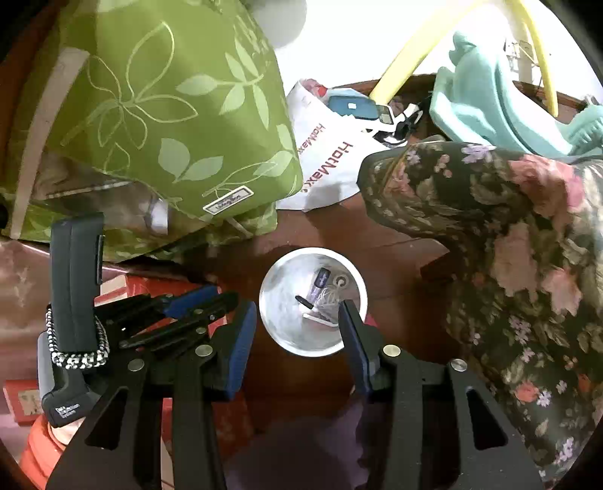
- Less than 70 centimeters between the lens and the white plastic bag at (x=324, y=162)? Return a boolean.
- True
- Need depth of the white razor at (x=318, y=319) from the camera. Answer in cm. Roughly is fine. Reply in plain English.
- The range from the camera to the white razor at (x=318, y=319) is 52 centimeters.
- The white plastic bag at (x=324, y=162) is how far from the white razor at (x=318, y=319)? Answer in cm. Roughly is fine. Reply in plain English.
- distance from the white razor at (x=318, y=319) to the white plastic bag at (x=324, y=162) is roughly 35 centimeters
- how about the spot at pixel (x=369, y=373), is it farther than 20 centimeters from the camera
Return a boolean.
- False
